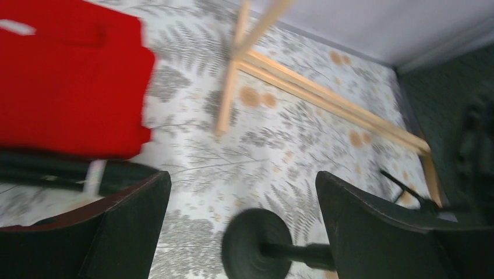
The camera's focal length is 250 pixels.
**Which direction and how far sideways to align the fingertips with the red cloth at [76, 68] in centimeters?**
19.1 cm left

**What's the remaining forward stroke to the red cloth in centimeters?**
16.1 cm

